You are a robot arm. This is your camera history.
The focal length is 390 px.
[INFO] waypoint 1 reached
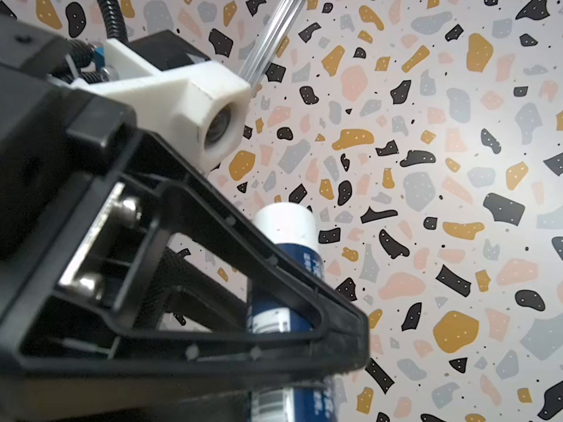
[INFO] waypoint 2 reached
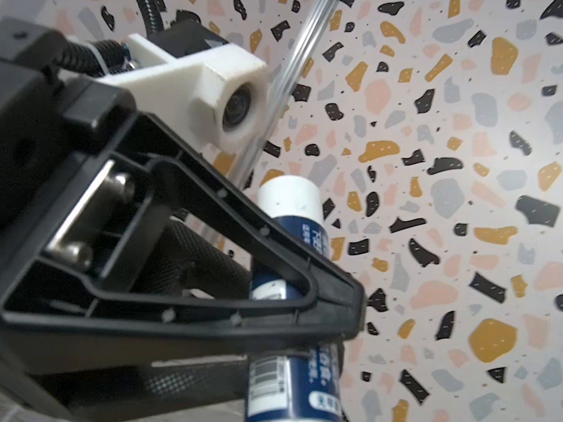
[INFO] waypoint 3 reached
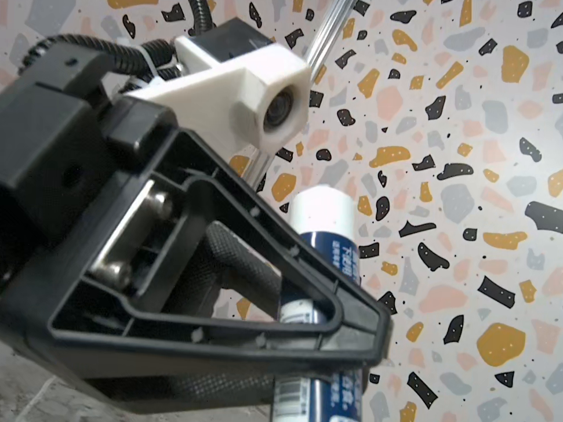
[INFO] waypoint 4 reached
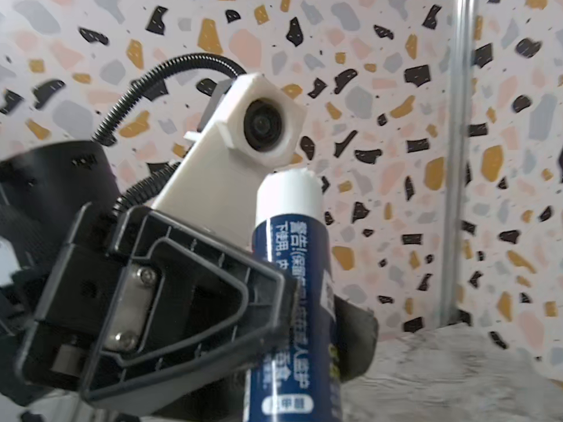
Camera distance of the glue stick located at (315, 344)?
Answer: About 96 mm.
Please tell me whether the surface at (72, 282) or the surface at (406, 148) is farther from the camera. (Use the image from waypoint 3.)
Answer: The surface at (406, 148).
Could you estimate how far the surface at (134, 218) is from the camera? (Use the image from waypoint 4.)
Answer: About 149 mm.
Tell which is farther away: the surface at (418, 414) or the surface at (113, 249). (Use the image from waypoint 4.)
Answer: The surface at (418, 414).
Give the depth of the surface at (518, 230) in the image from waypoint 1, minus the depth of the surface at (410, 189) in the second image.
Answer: -106 mm.
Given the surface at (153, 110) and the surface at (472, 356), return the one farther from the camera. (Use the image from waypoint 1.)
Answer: The surface at (472, 356).
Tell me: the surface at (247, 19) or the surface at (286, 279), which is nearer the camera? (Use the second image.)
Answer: The surface at (286, 279).
